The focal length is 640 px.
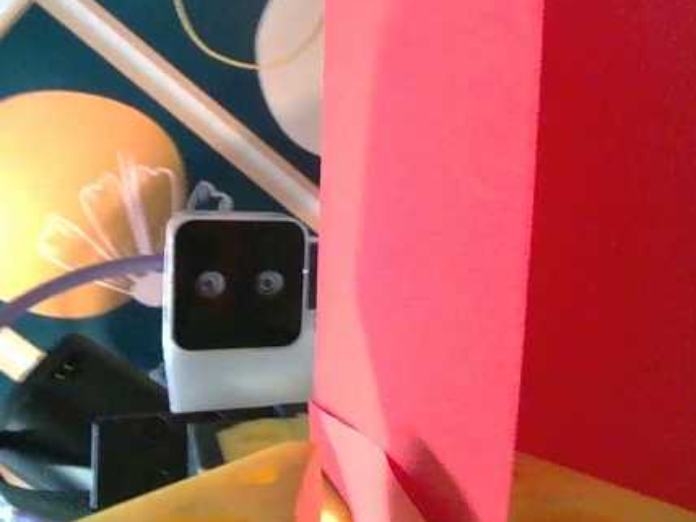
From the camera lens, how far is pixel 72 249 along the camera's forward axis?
743 millimetres

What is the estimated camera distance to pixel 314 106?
0.76 metres

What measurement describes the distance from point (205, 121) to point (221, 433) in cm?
63.2

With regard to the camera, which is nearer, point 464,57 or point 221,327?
point 464,57

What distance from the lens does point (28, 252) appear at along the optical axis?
739 mm

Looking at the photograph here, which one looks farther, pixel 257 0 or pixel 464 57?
pixel 257 0

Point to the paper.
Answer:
(576, 165)

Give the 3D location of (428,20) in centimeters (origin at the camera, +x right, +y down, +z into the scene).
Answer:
(1.0, -3.1, 8.2)

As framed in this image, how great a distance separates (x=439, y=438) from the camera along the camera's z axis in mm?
81

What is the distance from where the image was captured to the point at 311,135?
30.18 inches

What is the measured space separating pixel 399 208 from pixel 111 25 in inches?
29.52

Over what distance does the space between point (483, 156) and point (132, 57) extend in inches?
29.74

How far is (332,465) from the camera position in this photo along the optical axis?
13.3cm

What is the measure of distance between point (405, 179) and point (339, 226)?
0.127 feet

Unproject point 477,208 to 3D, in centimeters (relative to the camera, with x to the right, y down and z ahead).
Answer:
(1.4, -0.6, 7.0)

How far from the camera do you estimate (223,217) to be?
20.1 centimetres

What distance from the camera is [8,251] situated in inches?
29.01

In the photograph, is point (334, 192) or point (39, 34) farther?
point (39, 34)
